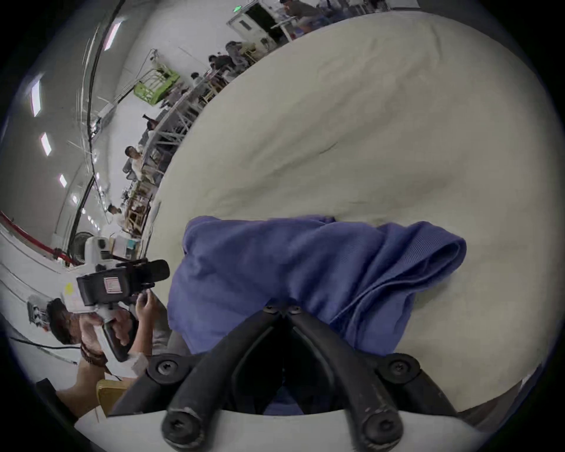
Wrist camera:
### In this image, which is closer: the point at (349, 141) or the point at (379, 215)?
point at (379, 215)

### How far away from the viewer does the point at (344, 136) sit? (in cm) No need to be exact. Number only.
15

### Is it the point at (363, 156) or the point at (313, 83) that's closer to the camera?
point at (363, 156)

